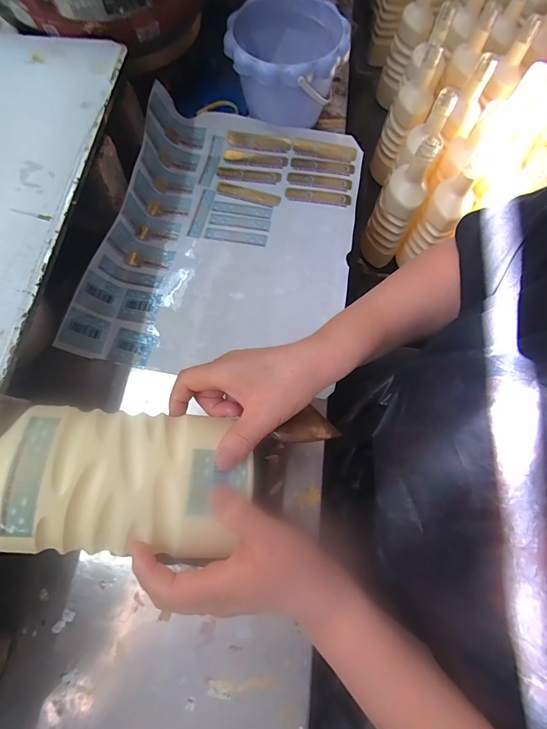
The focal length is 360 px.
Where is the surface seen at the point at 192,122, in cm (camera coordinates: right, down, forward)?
(-11.9, -35.7, 52.4)

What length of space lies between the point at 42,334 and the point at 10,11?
1.175 feet

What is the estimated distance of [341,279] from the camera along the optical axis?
18.22 inches

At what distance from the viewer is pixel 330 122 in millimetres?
549

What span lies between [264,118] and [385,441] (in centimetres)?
47.3

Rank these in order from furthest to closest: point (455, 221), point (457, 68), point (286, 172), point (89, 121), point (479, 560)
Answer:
point (457, 68)
point (455, 221)
point (286, 172)
point (89, 121)
point (479, 560)

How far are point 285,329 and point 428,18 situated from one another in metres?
0.934

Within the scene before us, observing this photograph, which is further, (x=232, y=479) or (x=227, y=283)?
(x=227, y=283)

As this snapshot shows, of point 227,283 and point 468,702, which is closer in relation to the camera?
point 468,702

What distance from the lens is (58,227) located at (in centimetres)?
33.3

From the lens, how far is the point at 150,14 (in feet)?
1.304

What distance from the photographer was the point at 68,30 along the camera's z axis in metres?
0.396

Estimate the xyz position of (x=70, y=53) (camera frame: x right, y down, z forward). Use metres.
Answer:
(-0.227, -0.348, 0.398)

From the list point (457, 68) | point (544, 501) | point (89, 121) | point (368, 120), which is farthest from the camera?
point (368, 120)

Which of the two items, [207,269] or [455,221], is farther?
[455,221]

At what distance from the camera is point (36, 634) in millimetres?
344

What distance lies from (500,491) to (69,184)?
44.1 cm

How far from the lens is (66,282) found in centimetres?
45.3

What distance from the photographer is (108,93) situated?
0.379 metres

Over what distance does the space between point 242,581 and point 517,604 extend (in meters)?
0.162

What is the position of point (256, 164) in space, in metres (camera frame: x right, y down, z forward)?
(-0.024, -0.293, 0.520)

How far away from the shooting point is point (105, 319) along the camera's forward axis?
0.435 metres

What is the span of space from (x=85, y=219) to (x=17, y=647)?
18.15 inches
